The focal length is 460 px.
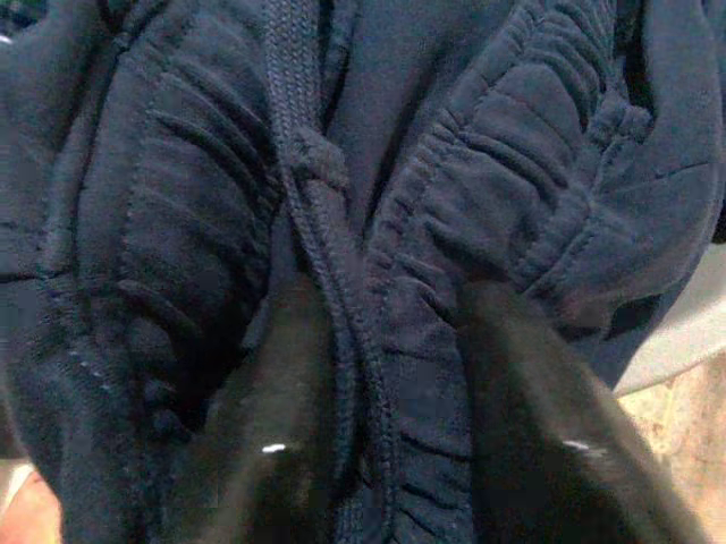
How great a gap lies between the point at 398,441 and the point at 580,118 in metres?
0.086

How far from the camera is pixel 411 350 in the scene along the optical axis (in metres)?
0.090

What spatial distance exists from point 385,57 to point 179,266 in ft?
0.204

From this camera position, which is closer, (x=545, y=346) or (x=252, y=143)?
(x=545, y=346)

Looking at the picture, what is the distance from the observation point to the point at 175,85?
8.7 centimetres

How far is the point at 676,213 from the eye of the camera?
0.112 m

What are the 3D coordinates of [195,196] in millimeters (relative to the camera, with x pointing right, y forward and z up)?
(-32, 87, 15)

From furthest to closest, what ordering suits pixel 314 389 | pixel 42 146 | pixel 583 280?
pixel 583 280, pixel 42 146, pixel 314 389

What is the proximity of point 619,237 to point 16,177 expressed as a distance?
127mm

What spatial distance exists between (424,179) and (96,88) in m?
0.066

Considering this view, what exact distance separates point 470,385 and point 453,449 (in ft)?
0.062

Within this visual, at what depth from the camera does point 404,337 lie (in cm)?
9.0

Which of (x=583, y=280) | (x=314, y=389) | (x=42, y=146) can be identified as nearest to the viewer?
(x=314, y=389)

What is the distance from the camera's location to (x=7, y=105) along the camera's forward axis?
0.083m

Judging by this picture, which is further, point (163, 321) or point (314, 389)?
point (163, 321)

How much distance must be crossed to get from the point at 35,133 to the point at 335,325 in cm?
6.6

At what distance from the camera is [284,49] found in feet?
0.281

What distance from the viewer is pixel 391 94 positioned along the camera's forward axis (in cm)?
10.0

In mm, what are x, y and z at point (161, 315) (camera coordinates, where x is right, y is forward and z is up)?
(-37, 83, -8)

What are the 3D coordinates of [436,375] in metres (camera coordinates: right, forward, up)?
(0.014, 0.089, -0.020)

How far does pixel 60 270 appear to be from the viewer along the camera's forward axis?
0.255 feet

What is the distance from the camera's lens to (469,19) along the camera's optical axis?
10.2cm

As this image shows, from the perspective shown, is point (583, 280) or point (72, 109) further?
point (583, 280)
